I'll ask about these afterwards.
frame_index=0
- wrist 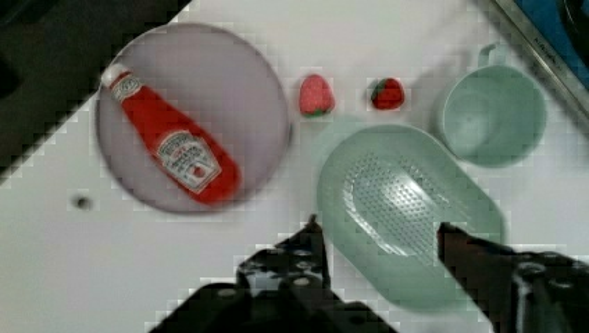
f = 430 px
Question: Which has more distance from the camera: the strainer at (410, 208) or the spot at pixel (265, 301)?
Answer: The strainer at (410, 208), by depth.

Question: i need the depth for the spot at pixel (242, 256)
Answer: 23.5 inches from the camera.

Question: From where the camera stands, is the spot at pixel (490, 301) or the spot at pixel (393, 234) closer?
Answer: Pretty sure it's the spot at pixel (490, 301).

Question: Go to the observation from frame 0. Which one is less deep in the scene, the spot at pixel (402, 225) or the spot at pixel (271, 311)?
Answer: The spot at pixel (271, 311) is closest.

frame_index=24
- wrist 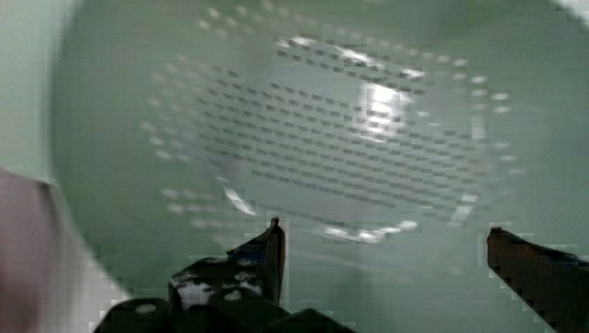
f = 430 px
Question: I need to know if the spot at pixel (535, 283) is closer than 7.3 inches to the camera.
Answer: yep

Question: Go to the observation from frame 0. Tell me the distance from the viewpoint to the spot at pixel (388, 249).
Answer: It's 22.8 inches away.

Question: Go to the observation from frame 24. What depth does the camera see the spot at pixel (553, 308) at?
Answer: Close to 5.1 inches.

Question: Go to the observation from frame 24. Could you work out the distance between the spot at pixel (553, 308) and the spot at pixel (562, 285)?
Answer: 0.4 inches

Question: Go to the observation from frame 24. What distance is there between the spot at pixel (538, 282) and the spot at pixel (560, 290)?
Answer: I get 0.5 inches.

